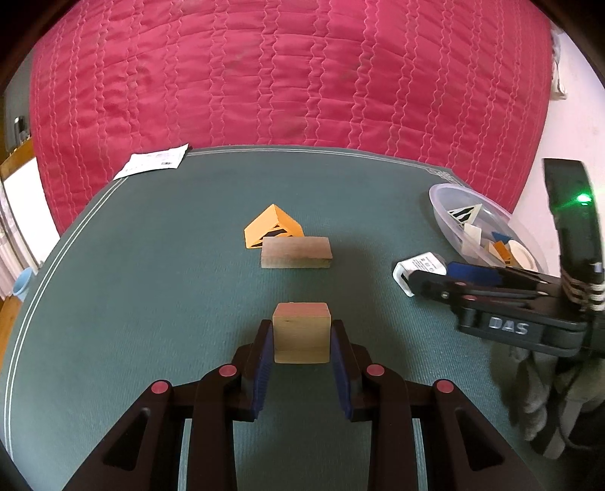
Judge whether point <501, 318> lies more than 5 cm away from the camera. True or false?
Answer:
True
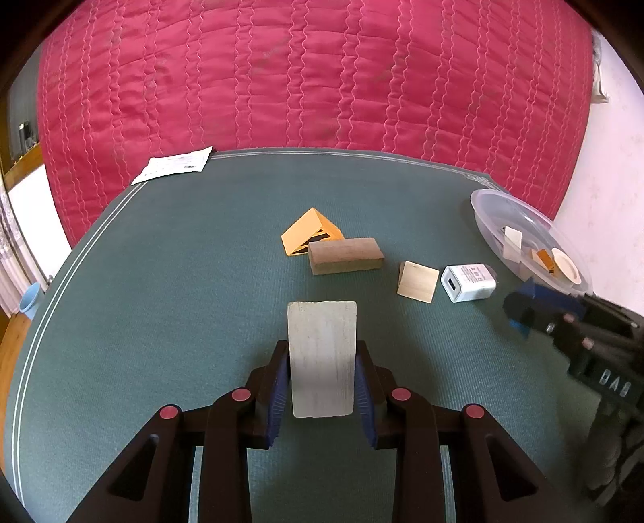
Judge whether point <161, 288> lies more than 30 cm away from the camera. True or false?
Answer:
False
